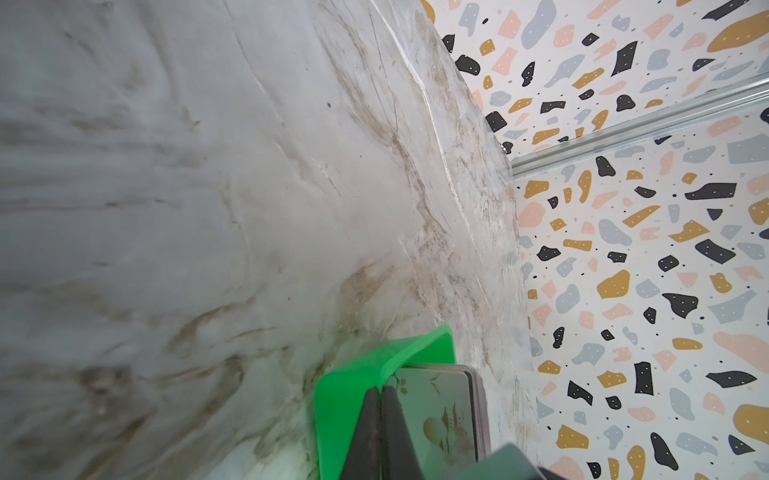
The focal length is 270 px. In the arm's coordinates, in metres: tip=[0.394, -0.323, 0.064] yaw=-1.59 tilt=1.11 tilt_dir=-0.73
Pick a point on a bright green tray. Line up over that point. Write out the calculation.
Bright green tray: at (335, 414)
Where the gripper would land: (295, 386)
Gap right in the image ≈ 0.007 m
Gap up in the image ≈ -0.010 m
Image right, in the arm's axes = (cos(yaw), sin(yaw)) = (cos(-1.59), sin(-1.59)) = (-0.019, -1.000)
Image up, in the arm's axes = (-sin(yaw), cos(yaw)) = (1.000, -0.019)
Move = gap right × image right + gap up × image up = 0.007 × (-0.019, -1.000) + (-0.010) × (1.000, -0.019) = (-0.010, -0.007) m
Target = tip + move = (0.394, -0.323) + (-0.010, -0.007) = (0.384, -0.330) m
Length of the move = √((-0.010)² + (-0.007)²) = 0.012 m
Lined up before the move (within 0.02 m)? 0.012 < 0.02, so yes
